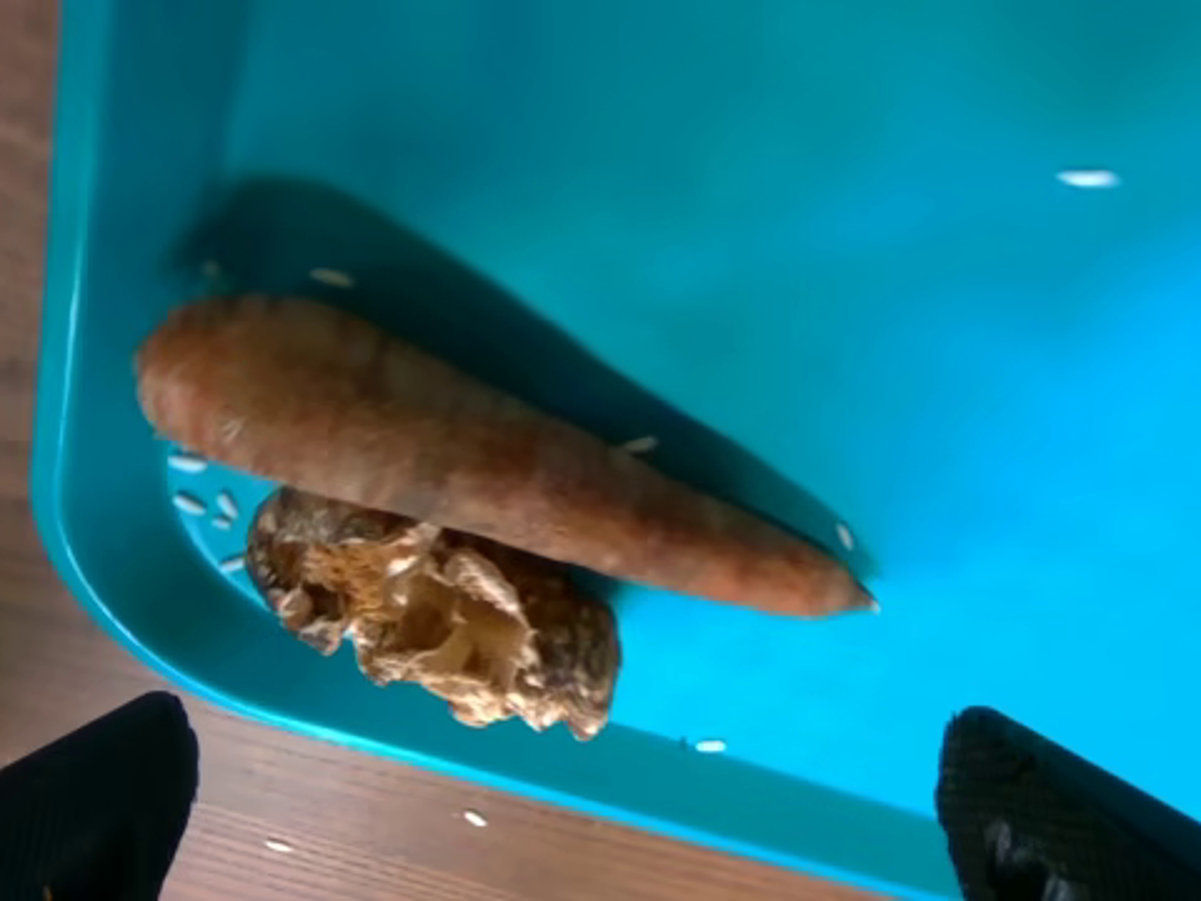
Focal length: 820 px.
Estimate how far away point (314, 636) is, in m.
0.143
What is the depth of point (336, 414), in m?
0.109
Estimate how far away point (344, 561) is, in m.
0.141
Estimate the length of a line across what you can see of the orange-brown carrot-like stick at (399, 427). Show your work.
Real size: about 12.0 cm
Edges: (148, 341), (856, 584)
Size in the image = sqrt((856 - 148)^2 + (584 - 341)^2) = 749 px
